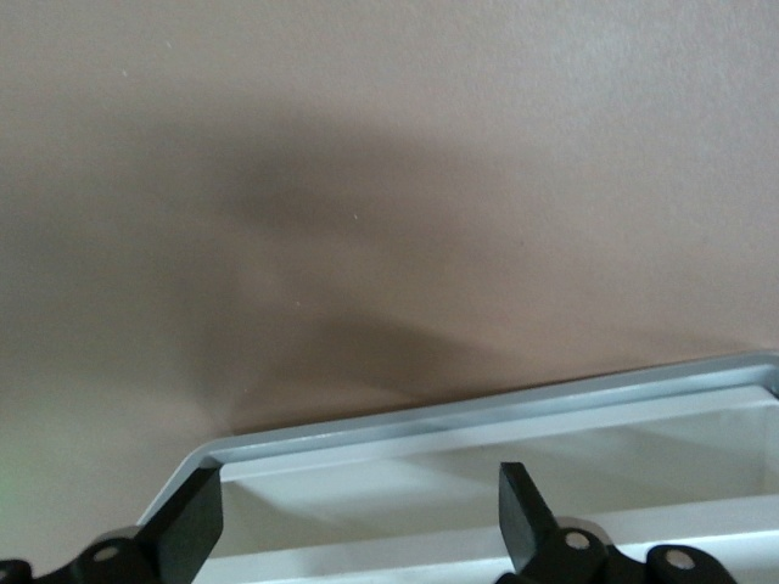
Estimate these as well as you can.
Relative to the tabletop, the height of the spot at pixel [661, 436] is 2.6 centimeters.
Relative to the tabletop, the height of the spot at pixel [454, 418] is 1.6 centimeters.
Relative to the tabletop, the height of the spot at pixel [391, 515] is 2.8 centimeters.
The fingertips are 6.7 centimeters off the tabletop.
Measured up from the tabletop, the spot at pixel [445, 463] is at 2.7 centimeters.
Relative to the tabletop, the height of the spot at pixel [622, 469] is 2.6 centimeters.
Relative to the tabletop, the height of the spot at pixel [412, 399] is 0.0 centimeters.
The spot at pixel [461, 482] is 2.8 centimeters above the tabletop.
